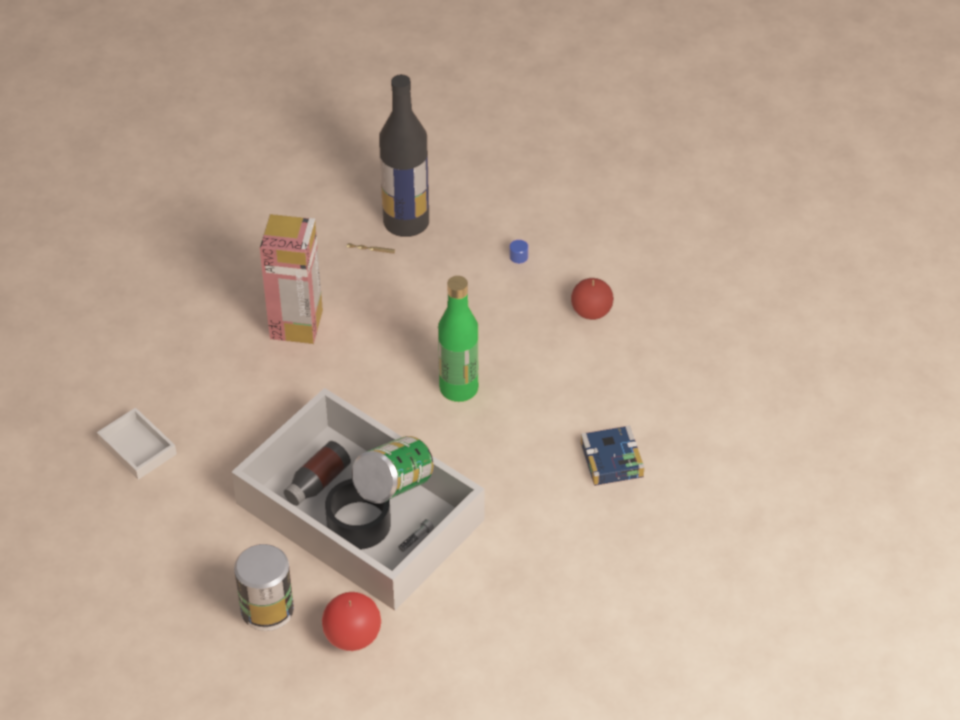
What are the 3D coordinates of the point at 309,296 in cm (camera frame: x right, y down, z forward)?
(-25.6, -9.6, 319.3)

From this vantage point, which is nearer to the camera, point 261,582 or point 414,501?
point 261,582

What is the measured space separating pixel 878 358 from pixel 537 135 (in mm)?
717

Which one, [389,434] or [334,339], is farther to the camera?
[334,339]

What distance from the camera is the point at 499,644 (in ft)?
9.56

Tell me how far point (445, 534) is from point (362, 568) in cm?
12.6

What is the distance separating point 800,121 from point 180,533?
1301mm

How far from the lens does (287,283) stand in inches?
125.11

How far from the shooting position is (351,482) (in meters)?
3.04

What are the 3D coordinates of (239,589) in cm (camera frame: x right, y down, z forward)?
(-32.6, 31.1, 287.7)

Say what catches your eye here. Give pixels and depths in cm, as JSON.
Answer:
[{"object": "cylinder", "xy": [518, 251], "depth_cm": 336.8}, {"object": "box", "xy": [291, 278], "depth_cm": 316.8}]

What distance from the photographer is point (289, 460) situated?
3.12 meters

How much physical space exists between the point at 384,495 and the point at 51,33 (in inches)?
50.36

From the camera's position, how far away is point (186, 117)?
361.4 centimetres

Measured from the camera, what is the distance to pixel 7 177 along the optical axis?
351.8cm

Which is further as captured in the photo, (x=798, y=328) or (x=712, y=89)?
(x=712, y=89)

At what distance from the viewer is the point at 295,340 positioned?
10.742ft

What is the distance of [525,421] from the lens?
10.414 feet
